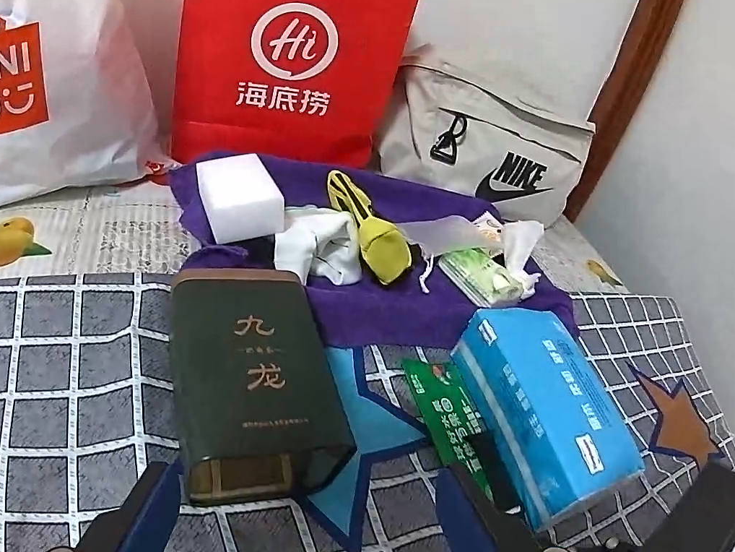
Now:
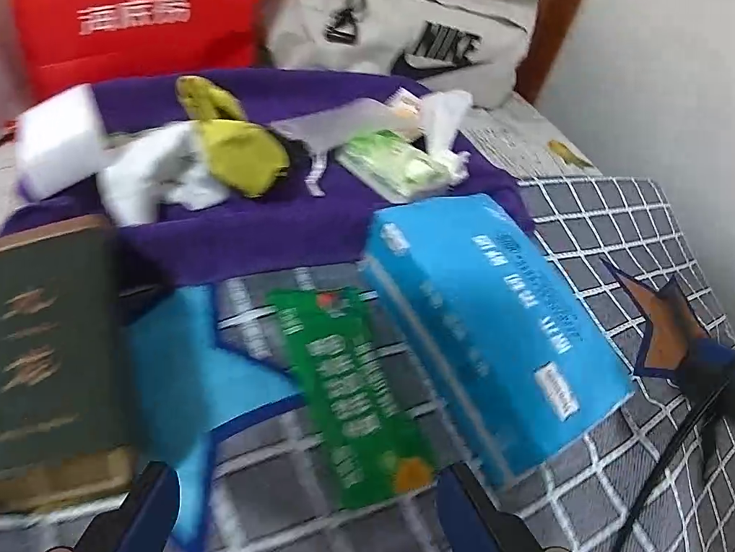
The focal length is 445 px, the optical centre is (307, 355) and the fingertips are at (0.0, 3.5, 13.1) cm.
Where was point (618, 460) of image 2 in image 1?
[637, 510]
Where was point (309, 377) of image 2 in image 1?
[435, 426]
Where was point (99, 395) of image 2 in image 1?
[322, 408]
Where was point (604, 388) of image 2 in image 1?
[624, 457]
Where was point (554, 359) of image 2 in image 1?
[589, 433]
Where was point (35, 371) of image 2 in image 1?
[271, 379]
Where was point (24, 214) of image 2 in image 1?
[207, 253]
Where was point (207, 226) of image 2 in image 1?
[350, 300]
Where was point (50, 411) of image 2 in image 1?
[280, 413]
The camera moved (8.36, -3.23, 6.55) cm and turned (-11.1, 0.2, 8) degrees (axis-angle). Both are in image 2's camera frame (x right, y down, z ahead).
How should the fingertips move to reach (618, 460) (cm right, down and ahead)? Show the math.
In image 1: (637, 510)
Lens distortion: too large to triangulate
Estimated depth ≈ 23.2 cm
Right of the camera ≈ 20.2 cm
Down from the camera ≈ 6.9 cm
From the fingertips = (right, down, depth) - fingertips = (20.2, 6.9, 23.2) - (0.0, 3.5, 13.1) = (20.2, 3.4, 10.1) cm
Between the fingers? no
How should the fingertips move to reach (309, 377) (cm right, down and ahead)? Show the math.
In image 1: (435, 426)
Lens distortion: small
Without the rotation = (435, 426) rotated by (11.1, -0.2, -8) degrees = (435, 321)
Parallax in x = 435 - 309 = 126 px
Pixels from centre = 435 - 307 = 128 px
Depth = (focal length · move right - pixels from centre · move ahead) / parallax = (445 · 8.36 - 128 · 6.55) / 126 = (3720.2 - 838.4) / 126 = 2881.8 / 126 = 22.9 cm
Right of the camera = (x - centre x) · depth / focal length = (309 - 307) · 22.9 / 445 = 0.1 cm
Down from the camera = (y - centre y) · depth / focal length = (377 - 355) · 22.9 / 445 = 1.1 cm
From the fingertips = (right, down, depth) - fingertips = (0.1, 1.1, 22.9) - (0.0, 3.5, 13.1) = (0.1, -2.4, 9.8) cm
Between the fingers? no
